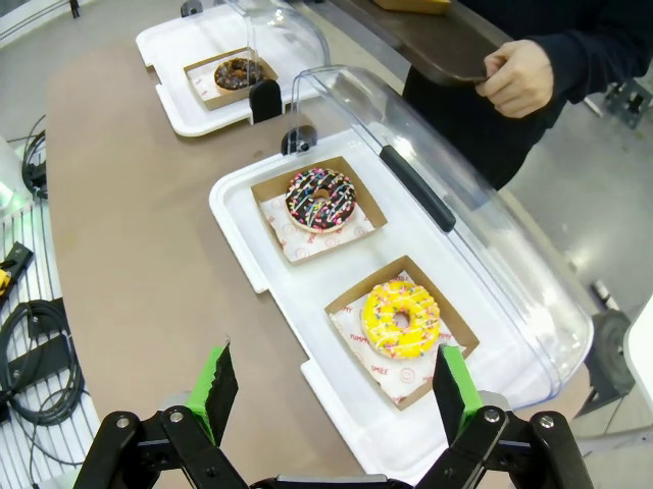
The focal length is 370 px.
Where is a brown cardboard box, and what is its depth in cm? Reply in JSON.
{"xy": [452, 316], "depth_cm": 42.1}
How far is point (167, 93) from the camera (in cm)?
58.6
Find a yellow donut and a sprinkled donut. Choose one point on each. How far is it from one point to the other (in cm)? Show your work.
Yellow donut: at (393, 297), depth ~ 41.9 cm
Sprinkled donut: at (320, 196), depth ~ 48.1 cm
Gap across the image ~ 15.2 cm
Depth gap = 48.1 - 41.9 = 6.2 cm
Distance = sqrt(gap across the image**2 + depth gap**2) = sqrt(15.2**2 + 6.2**2) = 16.4 cm
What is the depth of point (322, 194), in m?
0.482
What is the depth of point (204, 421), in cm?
9.6
